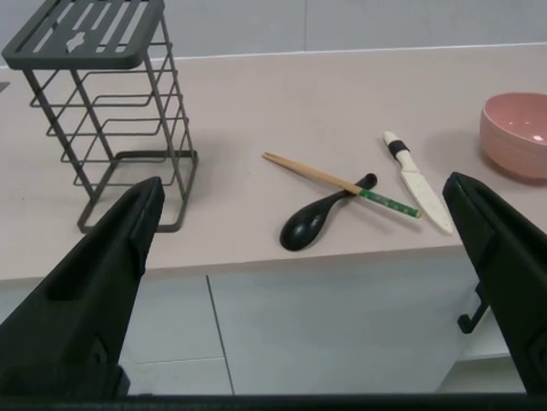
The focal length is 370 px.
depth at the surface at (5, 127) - 0.620 meters
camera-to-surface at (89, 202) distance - 0.456 meters
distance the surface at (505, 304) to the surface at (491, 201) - 0.031 meters
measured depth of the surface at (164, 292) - 0.435 meters
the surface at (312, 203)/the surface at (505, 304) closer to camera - the surface at (505, 304)
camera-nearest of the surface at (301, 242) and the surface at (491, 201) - the surface at (491, 201)
